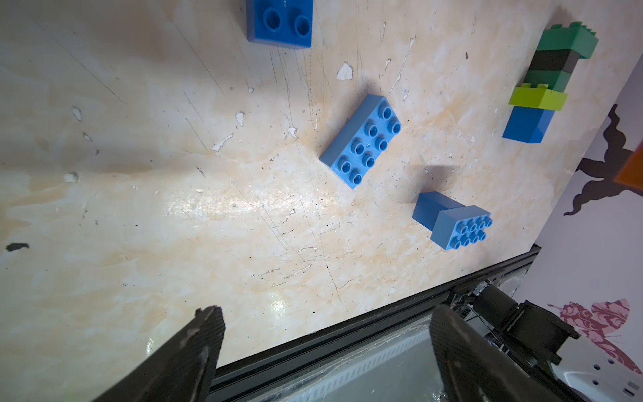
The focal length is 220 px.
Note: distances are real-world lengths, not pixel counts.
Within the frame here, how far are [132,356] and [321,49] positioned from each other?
249 millimetres

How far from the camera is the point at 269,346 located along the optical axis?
23.8 centimetres

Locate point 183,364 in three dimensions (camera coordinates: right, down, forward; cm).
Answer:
(-4.5, 5.1, 7.1)

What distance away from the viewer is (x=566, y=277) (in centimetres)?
58.9

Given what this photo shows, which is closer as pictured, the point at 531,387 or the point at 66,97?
the point at 531,387

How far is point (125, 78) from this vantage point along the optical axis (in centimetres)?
11.0

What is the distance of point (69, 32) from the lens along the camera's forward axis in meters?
0.096

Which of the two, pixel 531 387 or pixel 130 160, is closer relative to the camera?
pixel 531 387

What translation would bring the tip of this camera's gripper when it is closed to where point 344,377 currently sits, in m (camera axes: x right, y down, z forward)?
(0.030, 0.209, 0.243)

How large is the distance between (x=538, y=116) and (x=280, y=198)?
0.317 metres

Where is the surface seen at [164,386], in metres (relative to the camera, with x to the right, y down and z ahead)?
(-0.045, 0.051, 0.063)

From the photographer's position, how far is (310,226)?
202 millimetres

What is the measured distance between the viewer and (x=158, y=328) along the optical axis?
6.66 inches

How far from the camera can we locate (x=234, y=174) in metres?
0.152

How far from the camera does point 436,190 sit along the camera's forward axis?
0.909ft

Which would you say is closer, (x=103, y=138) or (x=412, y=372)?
(x=103, y=138)

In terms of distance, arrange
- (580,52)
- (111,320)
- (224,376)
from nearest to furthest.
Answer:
(111,320) < (224,376) < (580,52)

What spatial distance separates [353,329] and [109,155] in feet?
1.027

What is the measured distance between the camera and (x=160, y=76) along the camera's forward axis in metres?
0.116

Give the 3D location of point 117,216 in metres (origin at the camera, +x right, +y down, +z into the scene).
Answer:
(-0.120, 0.013, 0.130)

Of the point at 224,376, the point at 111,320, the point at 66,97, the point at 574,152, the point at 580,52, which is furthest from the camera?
the point at 574,152

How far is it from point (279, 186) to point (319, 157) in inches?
1.50

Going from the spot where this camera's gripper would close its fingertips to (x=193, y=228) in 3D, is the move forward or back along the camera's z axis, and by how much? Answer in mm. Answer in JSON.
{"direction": "forward", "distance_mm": 58}

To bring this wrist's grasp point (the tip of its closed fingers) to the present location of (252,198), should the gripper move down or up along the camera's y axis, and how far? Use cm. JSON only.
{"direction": "up", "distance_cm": 4.7}

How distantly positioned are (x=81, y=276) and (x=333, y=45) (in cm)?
20.6

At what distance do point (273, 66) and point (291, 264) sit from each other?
15.3 centimetres

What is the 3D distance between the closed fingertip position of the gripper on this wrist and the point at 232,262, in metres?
0.109
